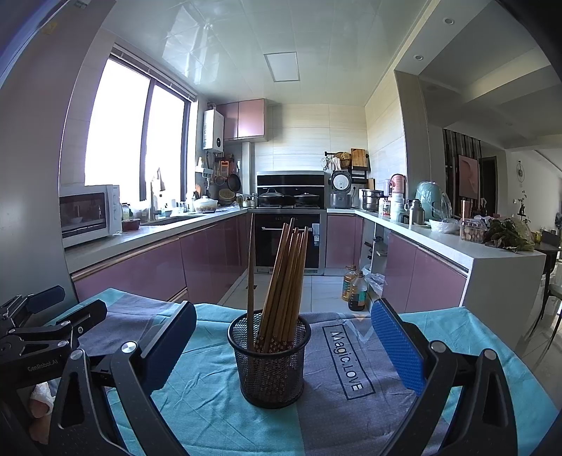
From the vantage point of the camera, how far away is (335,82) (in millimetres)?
1944

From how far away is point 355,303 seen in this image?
176.1cm

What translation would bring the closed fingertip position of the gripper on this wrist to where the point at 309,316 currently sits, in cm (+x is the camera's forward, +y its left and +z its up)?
(26.6, -5.1, -10.4)

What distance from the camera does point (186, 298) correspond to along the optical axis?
4.014 ft

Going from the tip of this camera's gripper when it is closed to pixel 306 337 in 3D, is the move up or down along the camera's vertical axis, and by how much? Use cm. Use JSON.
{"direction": "down", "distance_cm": 6.1}

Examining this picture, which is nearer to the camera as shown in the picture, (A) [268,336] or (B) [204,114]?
(A) [268,336]

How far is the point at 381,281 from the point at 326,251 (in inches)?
39.87

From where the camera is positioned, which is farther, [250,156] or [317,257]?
[250,156]

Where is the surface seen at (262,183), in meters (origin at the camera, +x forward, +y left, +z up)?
(2.854, 0.262, 0.804)

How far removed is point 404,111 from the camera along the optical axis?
4.717 ft

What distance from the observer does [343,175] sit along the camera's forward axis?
8.604ft

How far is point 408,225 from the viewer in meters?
1.150

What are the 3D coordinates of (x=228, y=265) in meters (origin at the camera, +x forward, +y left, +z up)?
(2.026, 0.512, -0.210)

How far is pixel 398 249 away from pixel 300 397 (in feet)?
3.839

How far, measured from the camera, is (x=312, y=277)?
2.538 m

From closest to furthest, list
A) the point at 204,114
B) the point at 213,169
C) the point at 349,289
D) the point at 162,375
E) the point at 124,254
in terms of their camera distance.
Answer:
the point at 162,375 < the point at 124,254 < the point at 349,289 < the point at 204,114 < the point at 213,169

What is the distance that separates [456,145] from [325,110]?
2.335m

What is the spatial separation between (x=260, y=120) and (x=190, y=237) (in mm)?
2034

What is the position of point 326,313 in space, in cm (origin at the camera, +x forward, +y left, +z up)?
(40.5, -8.8, -13.9)

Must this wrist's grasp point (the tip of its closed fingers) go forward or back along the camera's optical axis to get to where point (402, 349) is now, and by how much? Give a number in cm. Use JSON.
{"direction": "back", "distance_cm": 5.6}

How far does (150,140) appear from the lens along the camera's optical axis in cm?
158.1

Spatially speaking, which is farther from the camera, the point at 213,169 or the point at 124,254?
the point at 213,169

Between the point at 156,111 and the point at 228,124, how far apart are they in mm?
1168

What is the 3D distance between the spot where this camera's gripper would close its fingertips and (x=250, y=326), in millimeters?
135

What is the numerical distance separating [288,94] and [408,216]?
2.220 m

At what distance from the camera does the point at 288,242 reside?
10.97 inches

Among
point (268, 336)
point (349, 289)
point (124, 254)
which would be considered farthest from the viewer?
point (349, 289)
